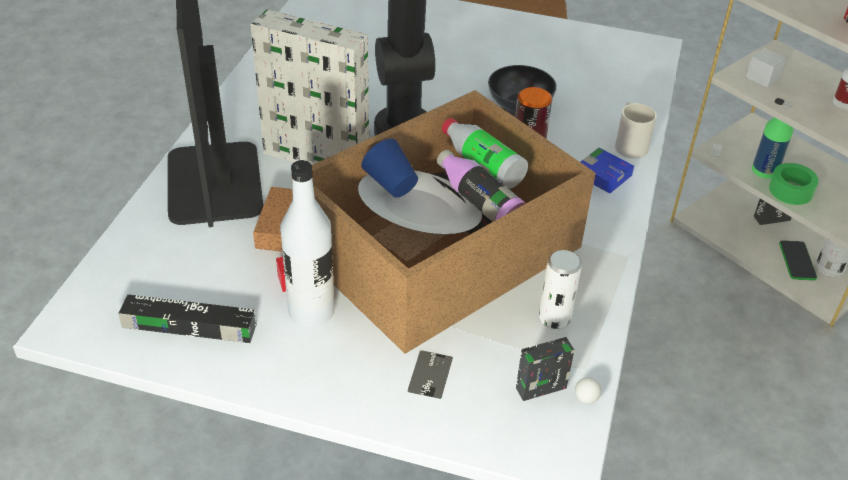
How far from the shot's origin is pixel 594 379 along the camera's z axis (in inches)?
58.27

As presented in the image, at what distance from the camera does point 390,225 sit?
169.5cm

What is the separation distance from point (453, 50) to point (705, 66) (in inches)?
60.13

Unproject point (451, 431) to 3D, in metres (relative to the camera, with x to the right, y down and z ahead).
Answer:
(0.040, 0.282, 1.447)

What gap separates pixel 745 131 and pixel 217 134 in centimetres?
159.3

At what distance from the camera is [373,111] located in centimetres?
202.4

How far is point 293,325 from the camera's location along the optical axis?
62.55 inches

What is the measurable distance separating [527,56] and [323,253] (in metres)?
0.908

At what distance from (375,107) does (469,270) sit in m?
0.616

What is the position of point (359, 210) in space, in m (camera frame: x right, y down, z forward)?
(-0.114, -0.052, 1.745)

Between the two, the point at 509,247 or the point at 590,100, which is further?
the point at 590,100

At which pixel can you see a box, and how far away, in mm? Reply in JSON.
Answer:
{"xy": [309, 86], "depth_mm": 1754}

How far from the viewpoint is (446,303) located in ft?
5.078

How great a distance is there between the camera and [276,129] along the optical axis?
185.5 centimetres

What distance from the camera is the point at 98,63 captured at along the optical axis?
3.314 metres

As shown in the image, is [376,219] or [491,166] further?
[376,219]

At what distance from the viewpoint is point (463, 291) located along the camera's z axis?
156.1cm

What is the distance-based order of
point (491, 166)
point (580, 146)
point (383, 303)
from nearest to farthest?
point (383, 303)
point (491, 166)
point (580, 146)
